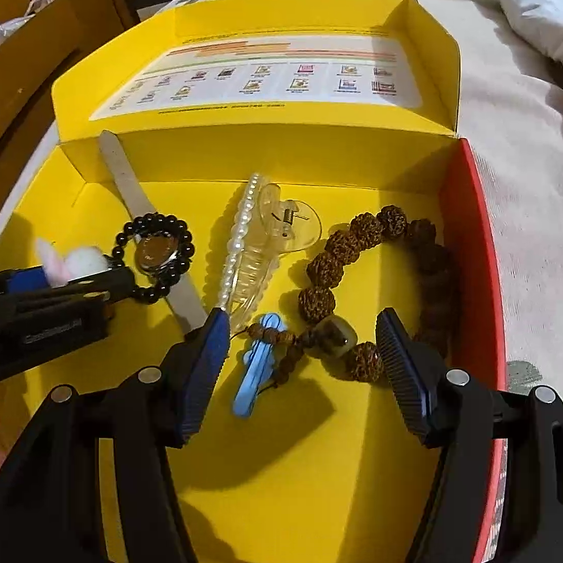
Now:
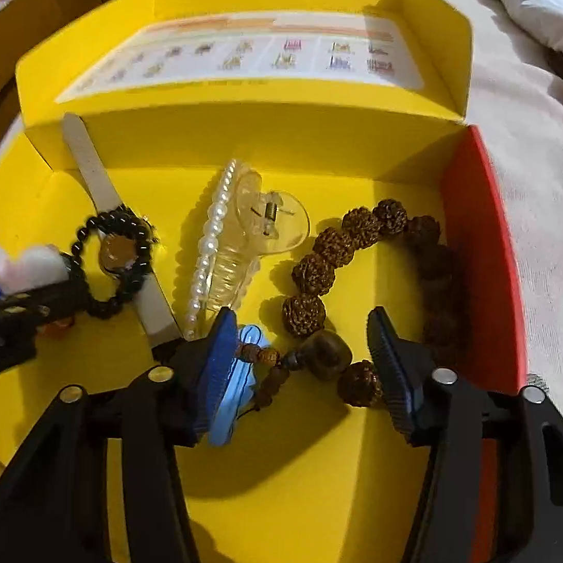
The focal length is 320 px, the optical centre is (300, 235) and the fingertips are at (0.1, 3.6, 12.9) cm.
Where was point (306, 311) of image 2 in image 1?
[318, 300]
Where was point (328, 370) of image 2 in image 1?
[337, 349]
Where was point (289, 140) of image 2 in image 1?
[303, 156]
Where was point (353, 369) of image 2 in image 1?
[358, 349]
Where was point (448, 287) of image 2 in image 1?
[444, 283]
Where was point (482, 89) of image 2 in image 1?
[484, 101]
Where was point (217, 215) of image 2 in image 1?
[243, 220]
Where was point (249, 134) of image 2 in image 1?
[268, 150]
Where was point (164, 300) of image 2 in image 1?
[195, 294]
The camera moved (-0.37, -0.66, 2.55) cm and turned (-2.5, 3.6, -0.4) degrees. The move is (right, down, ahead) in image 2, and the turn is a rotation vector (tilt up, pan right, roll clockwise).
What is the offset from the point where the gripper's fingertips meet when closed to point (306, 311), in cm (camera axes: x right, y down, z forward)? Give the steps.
Match in image 1: (318, 300)
Lens distortion: small
Corrected for the turn = (318, 300) rotated by (2.5, -3.6, 0.4) degrees = (297, 286)
Disparity in y = 286 - 311 = -25 px
Pixels from centre = 286 - 235 = 51 px
Depth = (focal length * move down - pixels from centre * move ahead) / disparity = (320 * (-0.66) - 51 * 2.55) / (-25) = (-211.2 - 130.05) / (-25) = -341.25 / (-25) = 13.7 cm
Right of the camera = (x - centre x) * depth / focal length = (306 - 300) * 13.7 / 320 = 0.3 cm
Down from the camera = (y - centre y) * depth / focal length = (311 - 235) * 13.7 / 320 = 3.3 cm
From the fingertips = (right, down, depth) - fingertips = (0.3, 3.3, 13.7) - (0.1, 3.6, 12.9) = (0.2, -0.3, 0.8) cm
Between the fingers? maybe
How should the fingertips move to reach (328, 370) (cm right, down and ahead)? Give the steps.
Match in image 1: (337, 349)
Lens distortion: too large to triangulate
Depth ~ 11.9 cm
Right of the camera ~ 1.1 cm
Down from the camera ~ 5.4 cm
From the fingertips = (right, down, depth) - fingertips = (1.1, 5.4, 11.9) - (0.1, 3.6, 12.9) = (1.0, 1.8, -1.0) cm
Between the fingers? maybe
